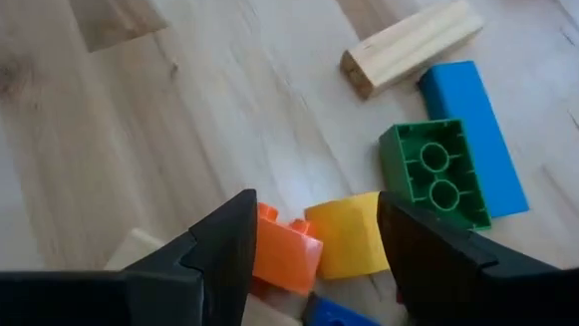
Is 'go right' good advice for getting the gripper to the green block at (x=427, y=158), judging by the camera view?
Yes.
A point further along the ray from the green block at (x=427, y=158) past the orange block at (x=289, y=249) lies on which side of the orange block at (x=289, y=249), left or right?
Left.
